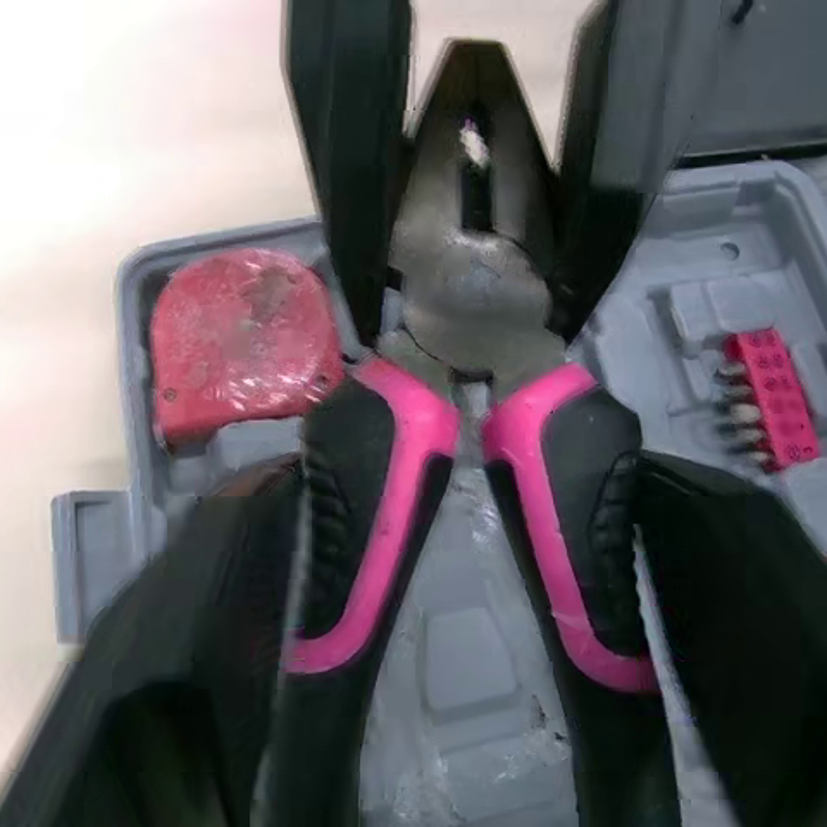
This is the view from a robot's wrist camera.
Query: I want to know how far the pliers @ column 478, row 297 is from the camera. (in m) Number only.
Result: 0.098
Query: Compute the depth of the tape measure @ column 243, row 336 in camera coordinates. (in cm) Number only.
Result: 22.0
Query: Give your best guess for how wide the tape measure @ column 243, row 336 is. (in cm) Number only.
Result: 6.0
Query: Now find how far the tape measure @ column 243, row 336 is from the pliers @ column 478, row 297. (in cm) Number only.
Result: 13.9
